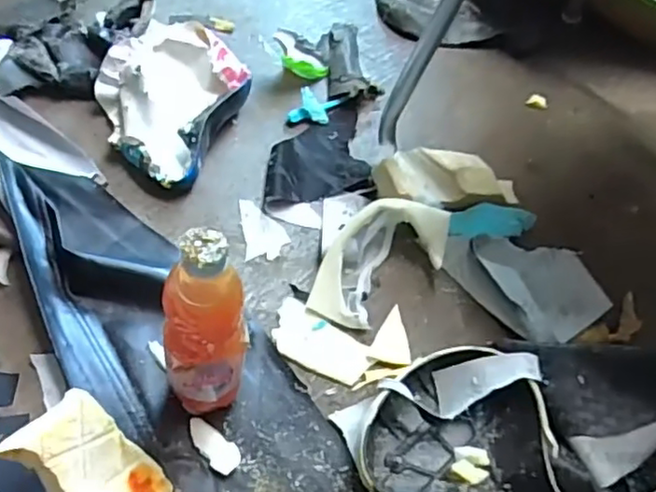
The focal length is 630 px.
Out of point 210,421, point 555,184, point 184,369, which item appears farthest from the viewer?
point 555,184

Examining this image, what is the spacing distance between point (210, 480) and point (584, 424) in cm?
34.9

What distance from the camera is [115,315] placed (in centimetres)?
64.4

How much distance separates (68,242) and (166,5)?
1.474 feet

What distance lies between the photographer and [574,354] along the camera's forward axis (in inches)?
25.55

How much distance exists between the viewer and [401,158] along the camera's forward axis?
771 mm

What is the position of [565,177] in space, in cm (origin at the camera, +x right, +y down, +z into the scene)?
(29.2, -8.5, 86.7)

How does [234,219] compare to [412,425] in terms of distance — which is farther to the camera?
[234,219]

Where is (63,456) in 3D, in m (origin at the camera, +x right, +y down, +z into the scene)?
(-0.226, 0.181, 0.513)

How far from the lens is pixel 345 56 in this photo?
898 mm

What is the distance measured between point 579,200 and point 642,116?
0.567ft

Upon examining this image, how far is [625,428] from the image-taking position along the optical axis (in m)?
0.63

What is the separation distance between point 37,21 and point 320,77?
41.1 centimetres

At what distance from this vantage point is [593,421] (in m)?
0.63

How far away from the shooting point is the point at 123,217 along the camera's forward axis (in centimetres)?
70.8

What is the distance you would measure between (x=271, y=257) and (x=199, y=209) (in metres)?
0.10

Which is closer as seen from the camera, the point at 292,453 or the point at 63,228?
the point at 292,453

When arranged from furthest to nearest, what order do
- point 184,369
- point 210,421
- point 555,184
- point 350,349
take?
point 555,184
point 350,349
point 210,421
point 184,369

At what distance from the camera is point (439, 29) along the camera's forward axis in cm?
72.6

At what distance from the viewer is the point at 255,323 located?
664 mm

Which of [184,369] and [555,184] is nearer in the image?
[184,369]

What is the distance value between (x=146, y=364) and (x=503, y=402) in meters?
0.35

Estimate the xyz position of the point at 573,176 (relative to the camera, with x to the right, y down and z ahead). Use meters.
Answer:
(0.301, -0.086, 0.869)
